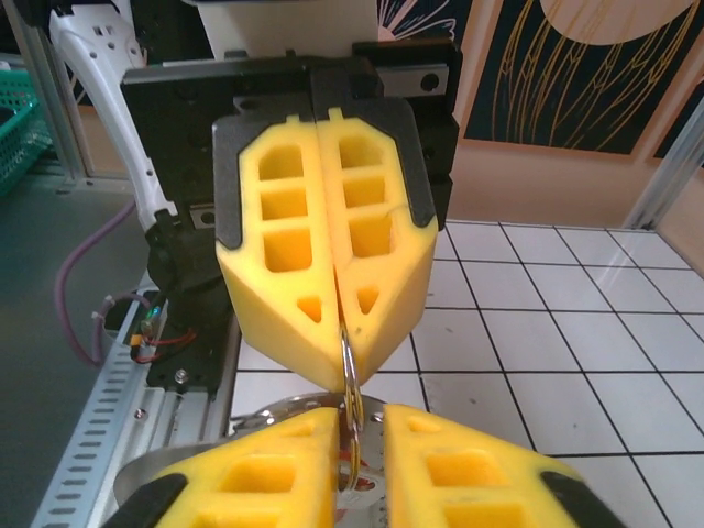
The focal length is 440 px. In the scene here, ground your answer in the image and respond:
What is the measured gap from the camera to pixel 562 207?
2.665 feet

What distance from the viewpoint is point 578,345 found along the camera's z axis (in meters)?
0.541

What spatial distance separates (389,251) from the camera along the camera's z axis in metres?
0.105

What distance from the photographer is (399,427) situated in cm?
7.8

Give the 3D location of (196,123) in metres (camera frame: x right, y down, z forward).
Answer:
(-0.045, -0.042, 0.126)

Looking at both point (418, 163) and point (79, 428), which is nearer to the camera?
point (418, 163)

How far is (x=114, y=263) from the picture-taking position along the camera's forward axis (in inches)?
21.94

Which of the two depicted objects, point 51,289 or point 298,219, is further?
point 51,289

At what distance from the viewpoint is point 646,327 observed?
582 millimetres

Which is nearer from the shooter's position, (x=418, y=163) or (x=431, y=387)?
(x=418, y=163)

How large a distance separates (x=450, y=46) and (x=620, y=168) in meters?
0.789

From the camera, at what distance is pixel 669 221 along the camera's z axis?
0.799 meters

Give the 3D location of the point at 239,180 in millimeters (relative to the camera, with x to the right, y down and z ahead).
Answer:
(-27, -21, 104)

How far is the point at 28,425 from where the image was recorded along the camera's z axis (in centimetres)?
38.8

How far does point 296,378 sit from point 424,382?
0.138 metres

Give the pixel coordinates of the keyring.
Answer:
(349, 369)

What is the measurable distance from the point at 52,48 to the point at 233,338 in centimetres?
47.2

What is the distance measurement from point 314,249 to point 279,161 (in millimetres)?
29
